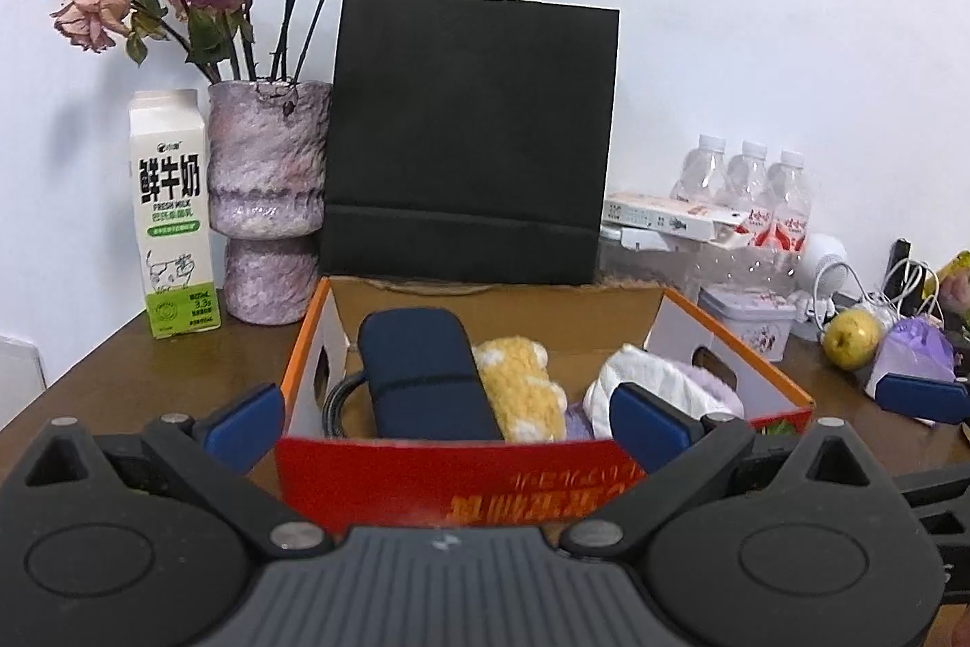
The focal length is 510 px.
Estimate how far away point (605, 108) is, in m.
0.422
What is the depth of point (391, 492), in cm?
23.5
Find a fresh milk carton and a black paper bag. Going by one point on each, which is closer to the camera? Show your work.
Fresh milk carton: at (168, 125), depth ≈ 40.2 cm
Black paper bag: at (467, 149), depth ≈ 44.7 cm
Comparison: 40.2 < 44.7
Answer: fresh milk carton
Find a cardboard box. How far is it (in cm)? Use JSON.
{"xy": [365, 479], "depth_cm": 23.0}
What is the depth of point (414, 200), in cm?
45.9
